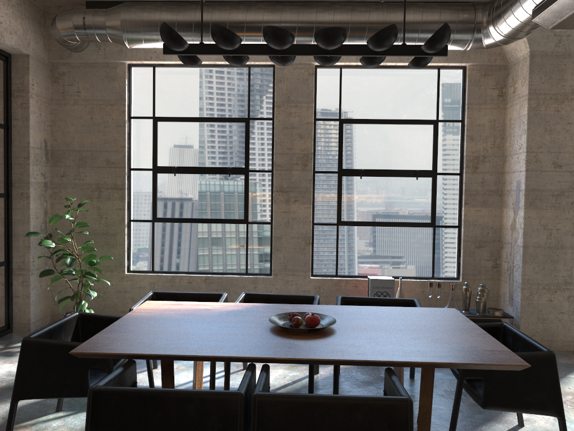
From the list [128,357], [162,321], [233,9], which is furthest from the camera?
[233,9]

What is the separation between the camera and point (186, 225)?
605cm

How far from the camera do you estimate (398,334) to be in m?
3.07

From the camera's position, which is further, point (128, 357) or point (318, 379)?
point (318, 379)

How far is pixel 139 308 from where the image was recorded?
11.9ft

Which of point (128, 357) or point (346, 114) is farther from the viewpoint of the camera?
point (346, 114)

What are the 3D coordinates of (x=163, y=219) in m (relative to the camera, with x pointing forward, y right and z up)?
(6.05, -1.50, -0.05)

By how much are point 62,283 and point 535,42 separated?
6.00 meters

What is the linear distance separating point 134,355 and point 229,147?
372 centimetres

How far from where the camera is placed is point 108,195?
6.00 m

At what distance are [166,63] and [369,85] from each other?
95.7 inches

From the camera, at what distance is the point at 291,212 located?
19.4ft

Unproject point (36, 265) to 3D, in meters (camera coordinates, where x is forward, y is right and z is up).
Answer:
(5.75, -2.90, -0.57)

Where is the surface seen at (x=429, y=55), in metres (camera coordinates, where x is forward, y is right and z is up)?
(3.13, 0.90, 1.01)

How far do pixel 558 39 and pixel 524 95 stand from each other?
0.62m

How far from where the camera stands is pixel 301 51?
10.4 feet

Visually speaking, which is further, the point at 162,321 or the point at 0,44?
the point at 0,44

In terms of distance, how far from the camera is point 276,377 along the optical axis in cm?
437

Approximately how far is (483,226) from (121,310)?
14.6 feet

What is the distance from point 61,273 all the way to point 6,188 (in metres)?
1.14

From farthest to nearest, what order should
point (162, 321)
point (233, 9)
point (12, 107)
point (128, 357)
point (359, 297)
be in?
point (12, 107)
point (233, 9)
point (359, 297)
point (162, 321)
point (128, 357)

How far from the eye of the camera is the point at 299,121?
5.88 m

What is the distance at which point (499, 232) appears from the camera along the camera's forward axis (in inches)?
230
